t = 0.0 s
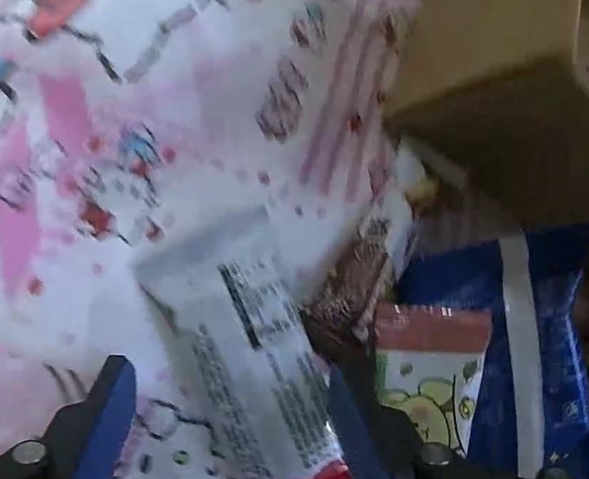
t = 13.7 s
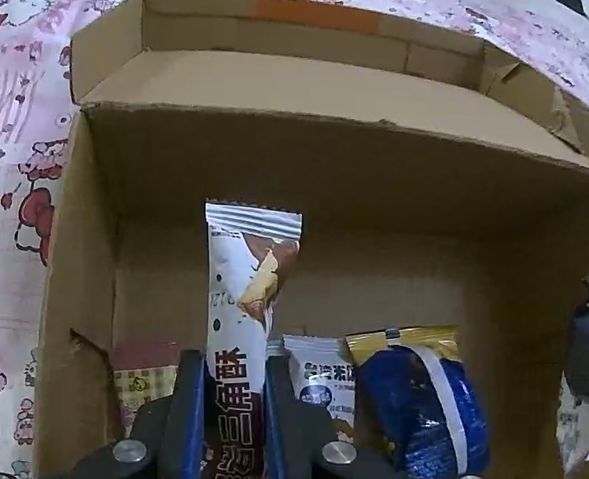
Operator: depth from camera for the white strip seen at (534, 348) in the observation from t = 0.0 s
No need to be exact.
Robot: 118 mm
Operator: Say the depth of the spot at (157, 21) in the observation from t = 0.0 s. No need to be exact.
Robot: 136 mm
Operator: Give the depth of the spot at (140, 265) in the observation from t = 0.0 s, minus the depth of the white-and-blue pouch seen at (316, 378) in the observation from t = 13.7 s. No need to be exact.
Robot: -88 mm
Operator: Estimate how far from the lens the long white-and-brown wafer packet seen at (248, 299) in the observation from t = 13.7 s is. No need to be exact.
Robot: 112 mm
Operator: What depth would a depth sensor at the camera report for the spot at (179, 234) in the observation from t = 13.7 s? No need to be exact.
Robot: 245 mm
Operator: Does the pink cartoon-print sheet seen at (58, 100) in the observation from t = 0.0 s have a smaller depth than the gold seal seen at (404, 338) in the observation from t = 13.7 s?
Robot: yes
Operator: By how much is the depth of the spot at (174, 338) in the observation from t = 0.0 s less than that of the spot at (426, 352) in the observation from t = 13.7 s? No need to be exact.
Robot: 91 mm
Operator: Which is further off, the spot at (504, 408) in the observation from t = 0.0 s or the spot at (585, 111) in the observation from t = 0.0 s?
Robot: the spot at (504, 408) in the observation from t = 0.0 s
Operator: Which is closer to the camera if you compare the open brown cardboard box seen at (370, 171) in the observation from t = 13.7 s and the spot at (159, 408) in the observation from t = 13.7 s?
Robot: the spot at (159, 408) in the observation from t = 13.7 s
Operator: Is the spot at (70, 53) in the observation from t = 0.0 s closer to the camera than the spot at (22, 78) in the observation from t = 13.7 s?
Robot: yes
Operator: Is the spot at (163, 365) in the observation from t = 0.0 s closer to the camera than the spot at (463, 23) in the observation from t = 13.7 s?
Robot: yes
